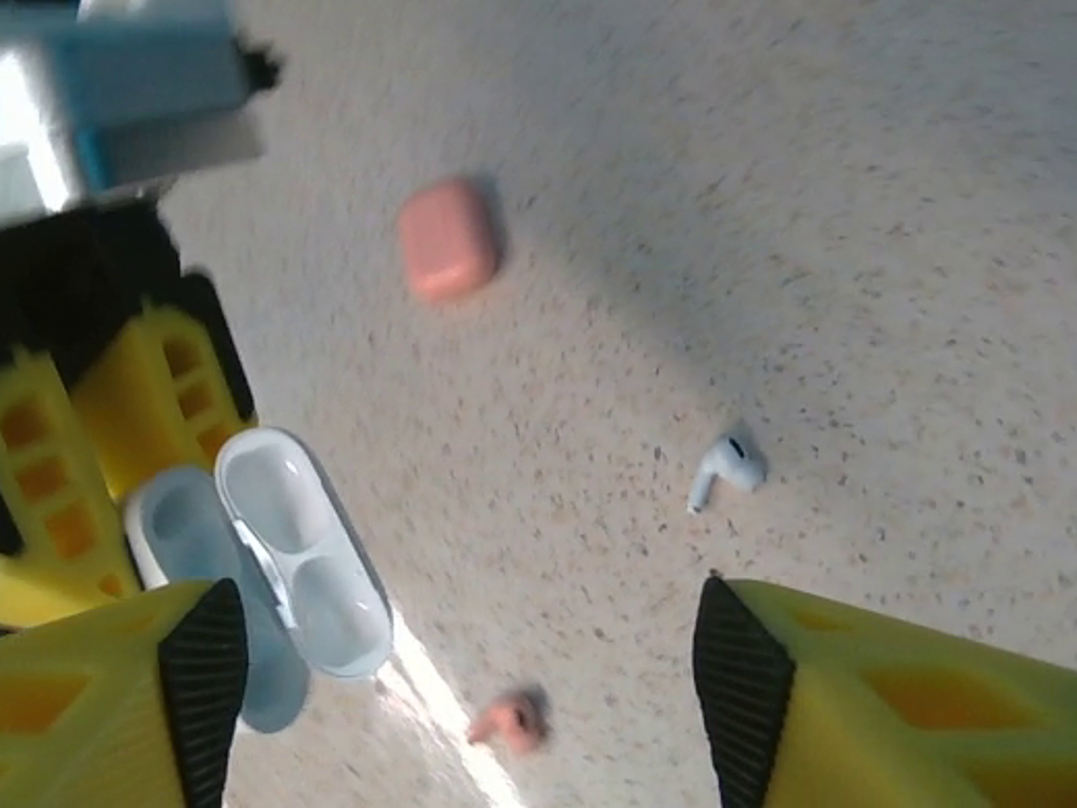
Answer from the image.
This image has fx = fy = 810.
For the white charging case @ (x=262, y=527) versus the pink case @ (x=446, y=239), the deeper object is the pink case.
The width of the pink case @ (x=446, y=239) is 4.4 cm.
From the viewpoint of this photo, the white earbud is 30.2 cm away.
